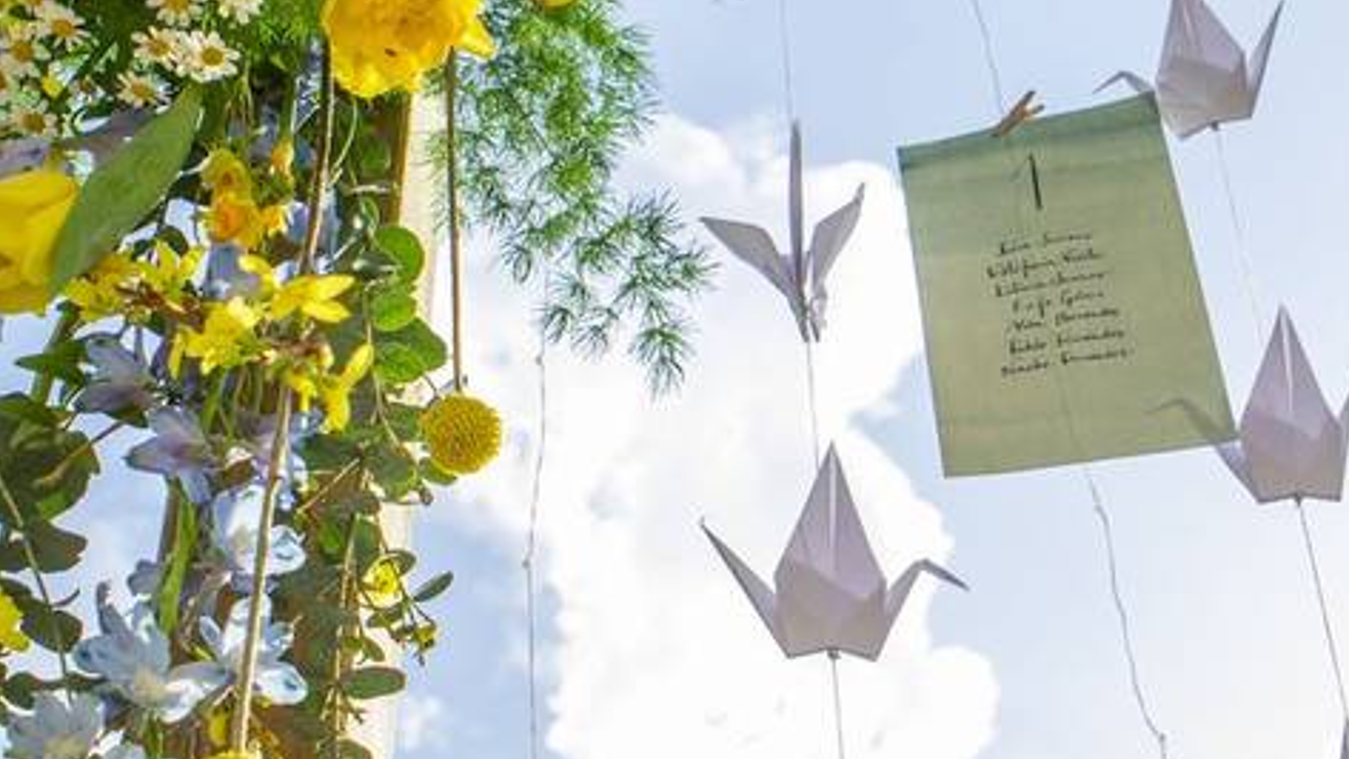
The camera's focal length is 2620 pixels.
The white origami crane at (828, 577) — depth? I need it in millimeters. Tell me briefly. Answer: Roughly 1188 mm.
